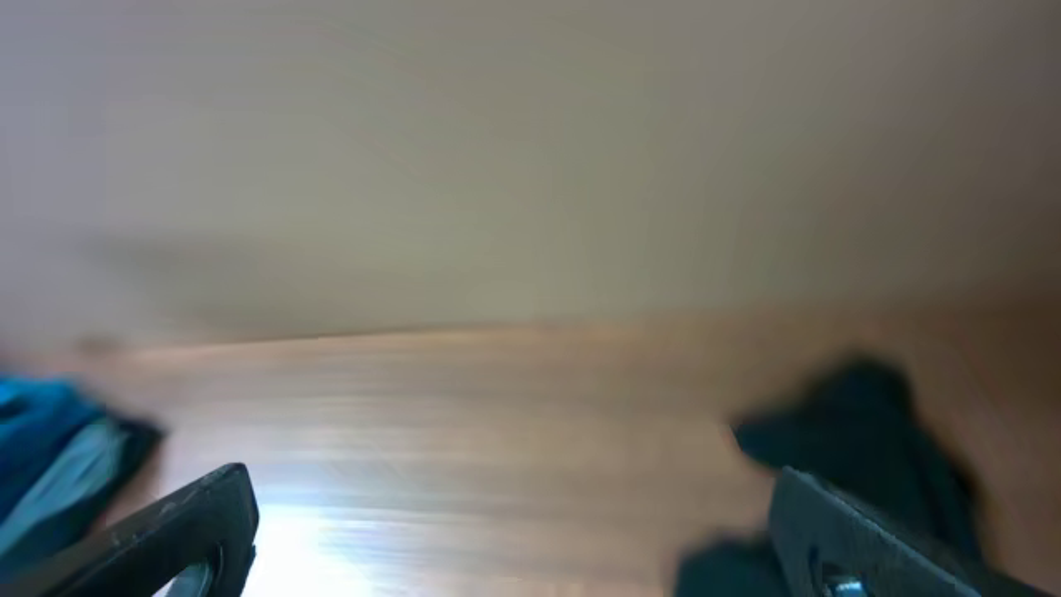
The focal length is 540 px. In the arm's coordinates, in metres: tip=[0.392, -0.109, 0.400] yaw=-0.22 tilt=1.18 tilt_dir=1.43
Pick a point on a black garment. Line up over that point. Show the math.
Black garment: at (849, 438)
Where the gripper would land: below the picture
Offset right in the picture: about 0.201 m
Offset up in the picture: about 0.176 m
Picture right, in the arm's axes = (cos(yaw), sin(yaw)) = (cos(-0.22), sin(-0.22)) = (0.976, -0.218)
Picture up, in the arm's axes = (-sin(yaw), cos(yaw)) = (0.218, 0.976)
Move = offset right * picture right + offset up * picture up = 0.201 * (0.976, -0.218) + 0.176 * (0.218, 0.976) = (0.235, 0.128) m
Goal = tip + move = (0.392, -0.109) + (0.235, 0.128) = (0.627, 0.019) m
Length of the move = sqrt(0.235^2 + 0.128^2) = 0.268 m
Already lined up (within 0.02 m)? 0.268 >= 0.02, so no
